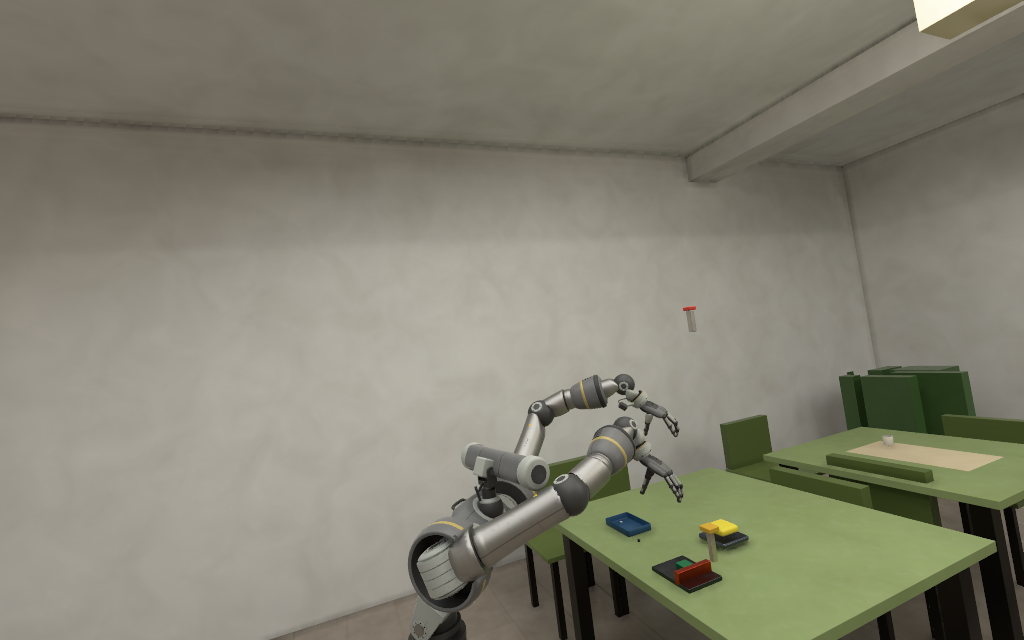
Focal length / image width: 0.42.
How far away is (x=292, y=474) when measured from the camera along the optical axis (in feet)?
9.375

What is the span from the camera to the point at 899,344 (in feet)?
15.995

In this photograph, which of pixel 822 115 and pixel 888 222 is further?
pixel 888 222

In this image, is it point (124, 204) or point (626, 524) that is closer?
point (626, 524)

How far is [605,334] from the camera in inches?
150.54

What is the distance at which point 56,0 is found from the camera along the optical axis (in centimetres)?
183.2

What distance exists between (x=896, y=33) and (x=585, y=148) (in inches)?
81.57

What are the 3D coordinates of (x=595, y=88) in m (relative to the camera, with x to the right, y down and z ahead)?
(0.552, -1.529, 2.972)

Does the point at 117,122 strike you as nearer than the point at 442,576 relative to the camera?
No

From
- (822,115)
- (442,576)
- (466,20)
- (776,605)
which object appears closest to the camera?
(442,576)

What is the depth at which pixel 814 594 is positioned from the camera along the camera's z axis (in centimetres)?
132.8

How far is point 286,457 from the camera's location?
285.5 cm

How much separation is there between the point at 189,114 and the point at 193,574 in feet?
8.929

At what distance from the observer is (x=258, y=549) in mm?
2749

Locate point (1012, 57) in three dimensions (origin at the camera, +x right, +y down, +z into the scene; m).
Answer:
(3.606, -1.891, 3.241)

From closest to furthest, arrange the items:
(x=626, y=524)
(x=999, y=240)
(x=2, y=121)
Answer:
(x=626, y=524)
(x=2, y=121)
(x=999, y=240)

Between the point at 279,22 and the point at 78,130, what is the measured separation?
1580mm

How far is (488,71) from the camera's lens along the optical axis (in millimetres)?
2650

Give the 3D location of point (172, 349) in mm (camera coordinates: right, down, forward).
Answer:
(-2032, 177, 2693)

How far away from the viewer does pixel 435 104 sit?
9.603 ft

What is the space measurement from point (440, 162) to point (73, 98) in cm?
208.5

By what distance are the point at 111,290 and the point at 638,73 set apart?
3438 mm

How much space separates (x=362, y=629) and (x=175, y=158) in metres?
3.109
